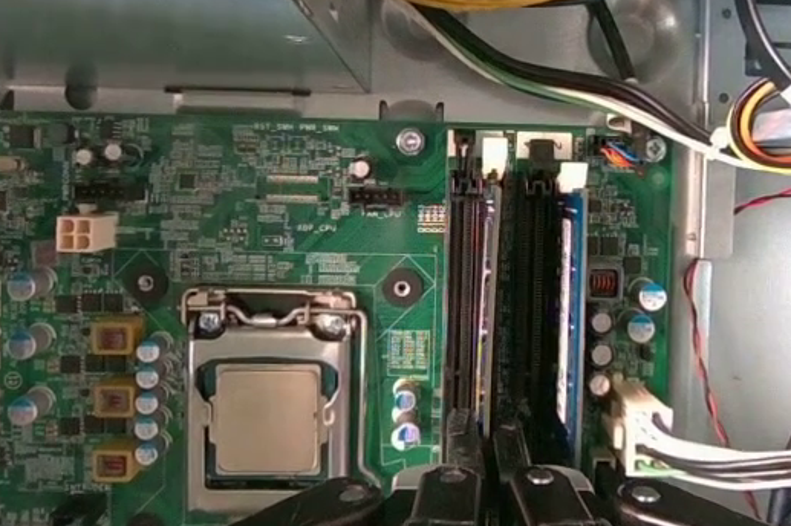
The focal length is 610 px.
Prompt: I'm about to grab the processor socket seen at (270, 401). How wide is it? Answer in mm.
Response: 32 millimeters

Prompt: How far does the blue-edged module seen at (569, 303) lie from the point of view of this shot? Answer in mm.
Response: 158 millimeters

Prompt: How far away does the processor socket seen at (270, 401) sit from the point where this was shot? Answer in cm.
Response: 17 centimeters

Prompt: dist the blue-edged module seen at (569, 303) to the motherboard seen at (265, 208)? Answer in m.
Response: 0.09 meters

